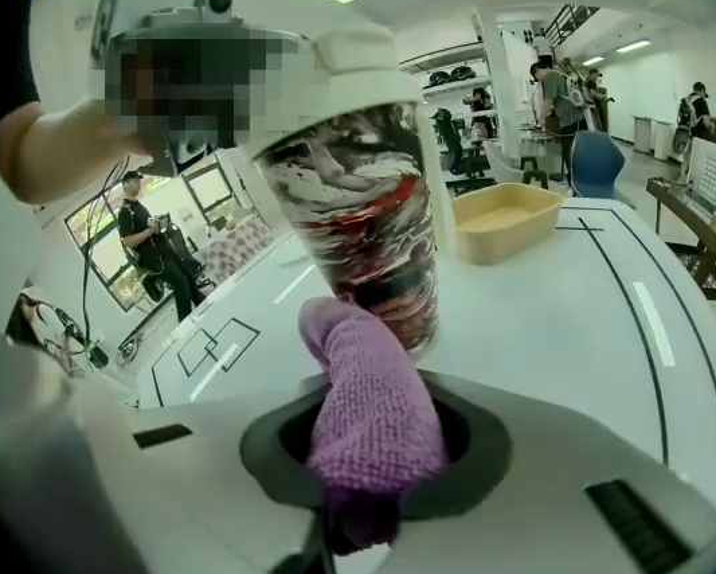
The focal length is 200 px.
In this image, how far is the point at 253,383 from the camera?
21.4 centimetres

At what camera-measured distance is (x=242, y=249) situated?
1.78 metres

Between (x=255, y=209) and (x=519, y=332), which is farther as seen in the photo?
(x=255, y=209)

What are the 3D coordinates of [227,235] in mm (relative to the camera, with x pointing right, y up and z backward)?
(-1187, 441, -1659)

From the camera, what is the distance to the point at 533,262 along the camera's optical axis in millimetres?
190

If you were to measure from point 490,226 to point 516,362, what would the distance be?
224 millimetres

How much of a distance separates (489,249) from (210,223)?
18.934 feet

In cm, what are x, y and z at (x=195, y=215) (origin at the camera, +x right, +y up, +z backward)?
(-386.6, 158.6, -398.5)

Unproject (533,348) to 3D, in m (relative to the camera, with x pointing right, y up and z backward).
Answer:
(0.142, -0.054, -0.129)

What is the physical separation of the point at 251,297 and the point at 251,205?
5.37 m

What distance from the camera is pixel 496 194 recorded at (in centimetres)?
26.8

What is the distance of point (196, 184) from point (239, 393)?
5.78m

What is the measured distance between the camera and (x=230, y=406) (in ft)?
0.64

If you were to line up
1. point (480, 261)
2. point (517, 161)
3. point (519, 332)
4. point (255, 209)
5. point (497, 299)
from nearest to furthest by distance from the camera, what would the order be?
point (519, 332) < point (497, 299) < point (480, 261) < point (517, 161) < point (255, 209)

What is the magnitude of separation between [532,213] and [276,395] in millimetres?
414

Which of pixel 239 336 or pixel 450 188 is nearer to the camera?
pixel 239 336

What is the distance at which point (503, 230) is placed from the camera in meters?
0.18

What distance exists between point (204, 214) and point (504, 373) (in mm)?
5834

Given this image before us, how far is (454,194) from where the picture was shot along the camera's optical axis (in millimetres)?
2518

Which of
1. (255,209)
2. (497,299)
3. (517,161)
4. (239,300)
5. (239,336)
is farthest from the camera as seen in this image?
(255,209)

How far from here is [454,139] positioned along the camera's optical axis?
2.00 meters

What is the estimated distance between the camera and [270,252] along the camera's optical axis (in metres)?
0.53
